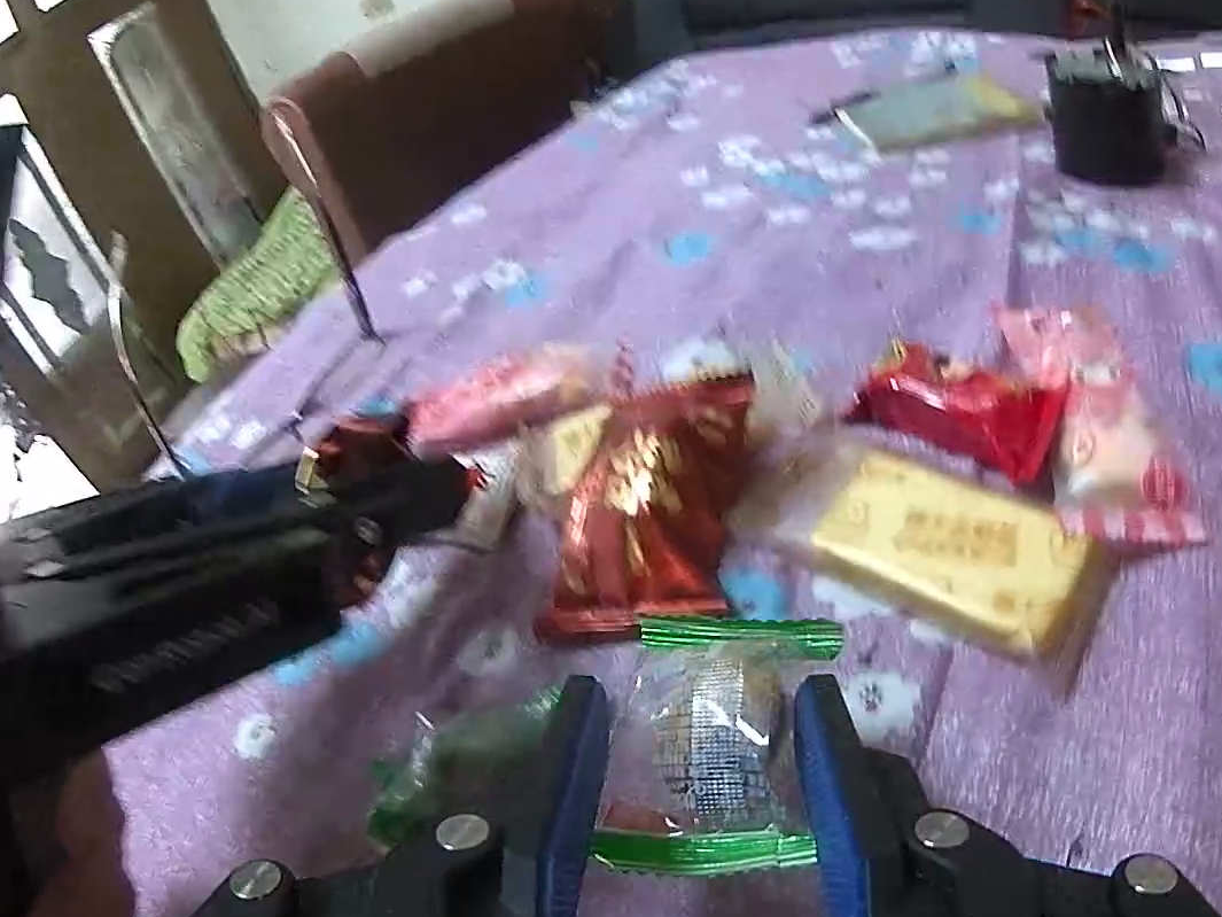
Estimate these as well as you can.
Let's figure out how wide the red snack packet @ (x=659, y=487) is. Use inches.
1.6 in
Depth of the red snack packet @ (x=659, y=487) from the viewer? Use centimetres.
17.8 cm
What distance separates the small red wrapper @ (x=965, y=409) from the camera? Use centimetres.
17.4 cm
